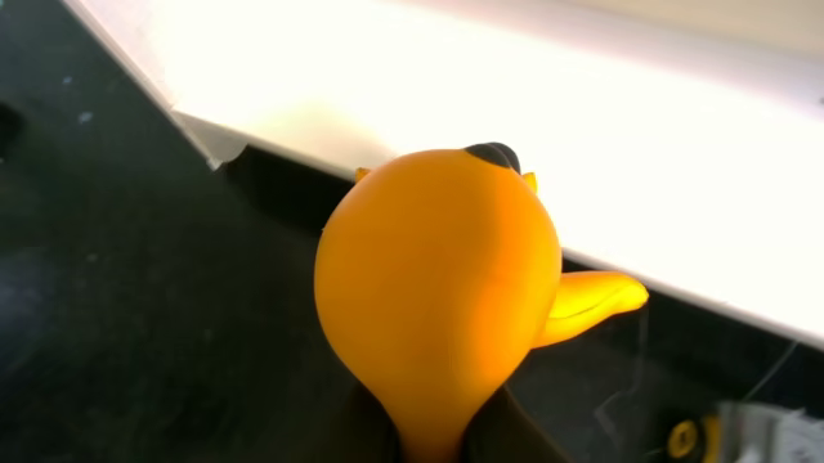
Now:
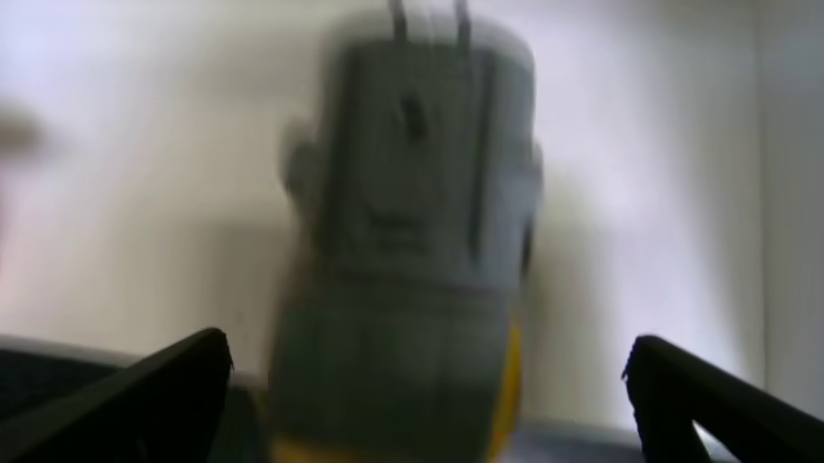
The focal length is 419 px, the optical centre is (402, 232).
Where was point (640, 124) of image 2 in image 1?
out of view
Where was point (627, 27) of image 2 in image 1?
out of view
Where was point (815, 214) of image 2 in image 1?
out of view
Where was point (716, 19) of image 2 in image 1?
out of view
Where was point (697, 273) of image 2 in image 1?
out of view
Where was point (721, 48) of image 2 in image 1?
out of view
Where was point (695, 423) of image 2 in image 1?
on the gripper
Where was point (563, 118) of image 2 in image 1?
out of view
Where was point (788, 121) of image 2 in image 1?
out of view
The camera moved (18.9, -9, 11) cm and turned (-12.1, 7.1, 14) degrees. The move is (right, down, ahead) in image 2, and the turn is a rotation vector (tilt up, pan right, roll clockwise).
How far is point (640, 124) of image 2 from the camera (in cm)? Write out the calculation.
Same point in image 1: out of view, so can't triangulate
Depth by eye ≈ 13.8 cm
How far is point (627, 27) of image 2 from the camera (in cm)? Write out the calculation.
Same point in image 1: out of view, so can't triangulate
Depth by eye ≈ 14.6 cm
